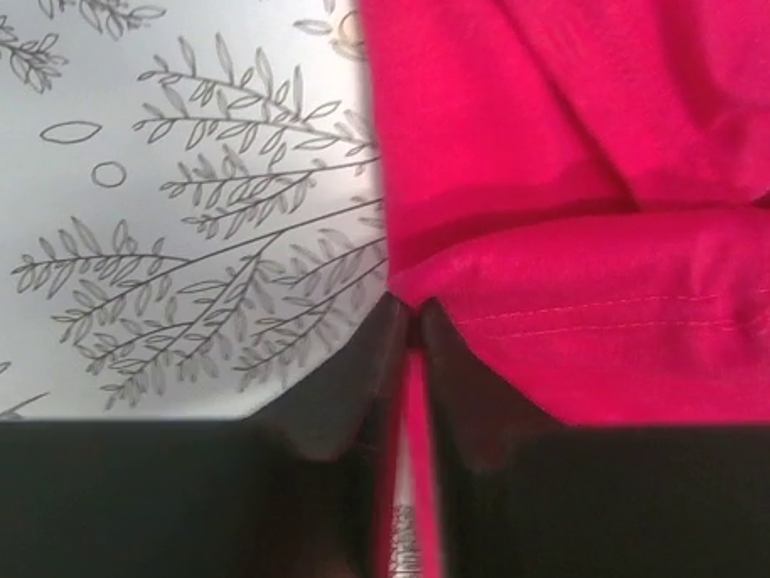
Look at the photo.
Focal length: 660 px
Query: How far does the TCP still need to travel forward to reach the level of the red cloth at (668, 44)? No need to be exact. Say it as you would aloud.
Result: Five centimetres
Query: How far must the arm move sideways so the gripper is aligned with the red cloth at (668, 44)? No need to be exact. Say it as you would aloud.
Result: Right by six centimetres
